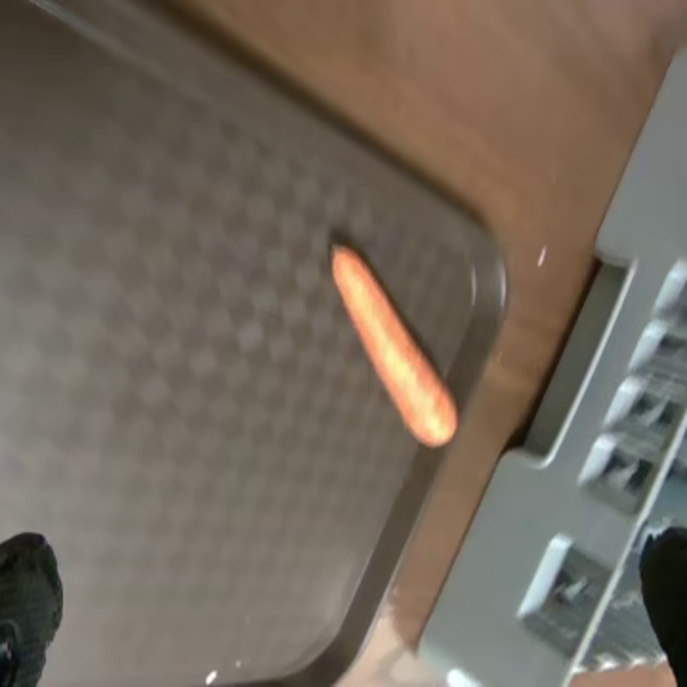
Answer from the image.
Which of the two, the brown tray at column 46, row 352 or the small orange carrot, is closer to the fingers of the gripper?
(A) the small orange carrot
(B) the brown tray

B

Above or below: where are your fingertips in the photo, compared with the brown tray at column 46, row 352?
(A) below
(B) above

A

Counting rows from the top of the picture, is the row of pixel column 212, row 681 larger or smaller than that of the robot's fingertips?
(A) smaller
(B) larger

B

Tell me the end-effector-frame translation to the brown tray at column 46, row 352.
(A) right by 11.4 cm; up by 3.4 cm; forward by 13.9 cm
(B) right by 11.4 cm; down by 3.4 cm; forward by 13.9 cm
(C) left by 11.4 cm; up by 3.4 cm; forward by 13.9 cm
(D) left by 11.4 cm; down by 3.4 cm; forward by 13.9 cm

D

